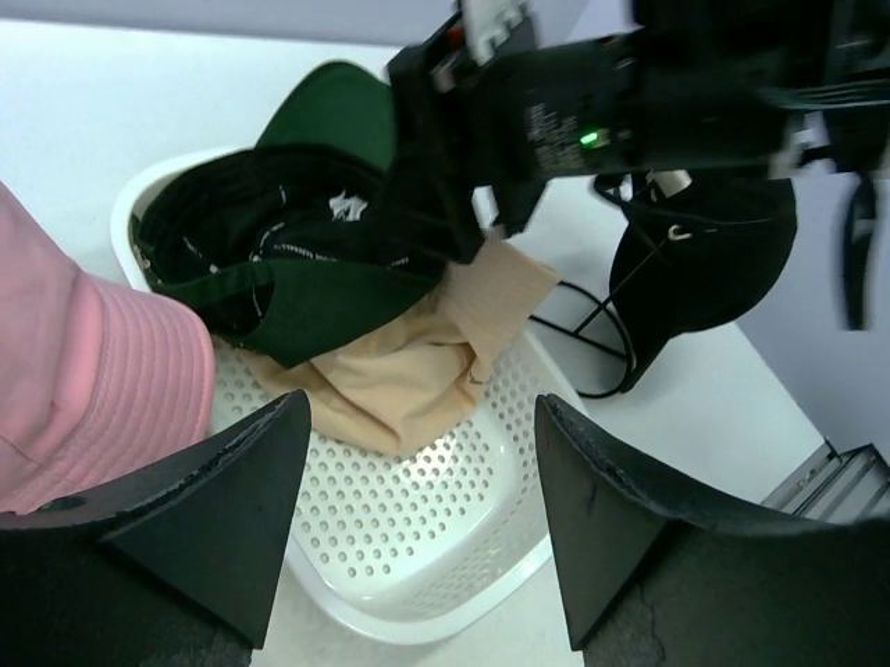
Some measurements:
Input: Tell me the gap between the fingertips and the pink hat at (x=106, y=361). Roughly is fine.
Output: That's about 15 centimetres.
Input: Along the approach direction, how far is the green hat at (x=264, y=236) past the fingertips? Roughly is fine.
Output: Roughly 22 centimetres.
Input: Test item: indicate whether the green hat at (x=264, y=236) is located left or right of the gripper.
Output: Going by the photo, left.
